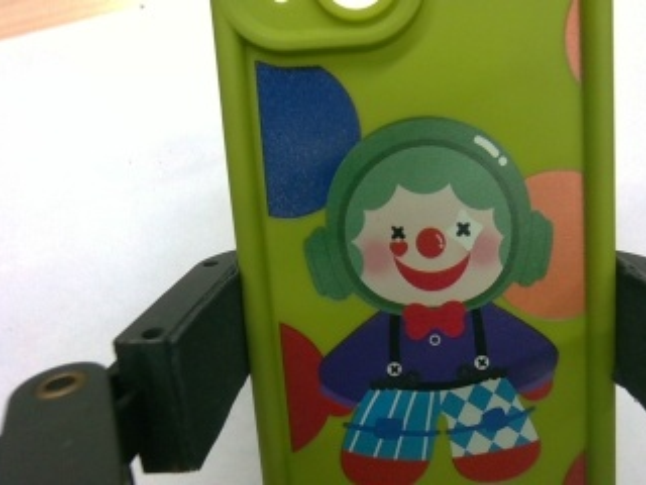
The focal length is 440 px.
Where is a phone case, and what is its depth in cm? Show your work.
Pixel: (416, 110)
Edges: (237, 242), (612, 242)
Size in the image = 612 - 237 = 375 px
True size ≈ 6.9 cm
Depth = focal length · true size / size in the image = 440 · 6.9 / 375 = 8.1 cm
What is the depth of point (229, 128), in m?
0.076
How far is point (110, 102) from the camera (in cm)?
22.3
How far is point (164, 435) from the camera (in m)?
0.063
